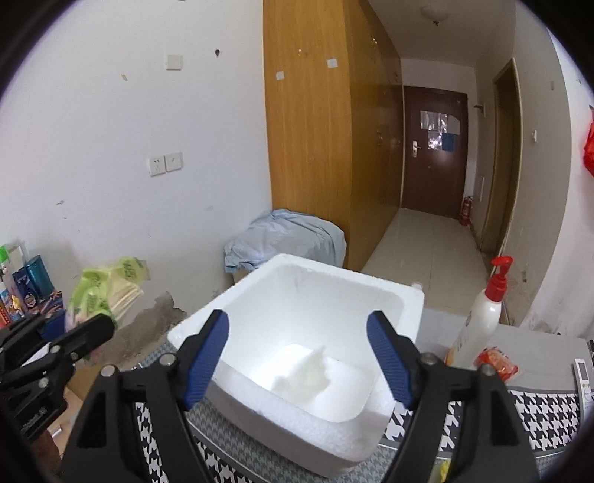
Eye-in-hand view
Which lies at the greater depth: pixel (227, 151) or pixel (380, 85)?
Pixel (380, 85).

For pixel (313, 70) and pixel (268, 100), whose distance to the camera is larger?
Pixel (268, 100).

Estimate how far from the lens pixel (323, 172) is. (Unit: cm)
Around 131.0 centimetres.

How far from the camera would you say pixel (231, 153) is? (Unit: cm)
Around 118.1 centimetres.

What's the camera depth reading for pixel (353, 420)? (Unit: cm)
Around 10.2 centimetres.

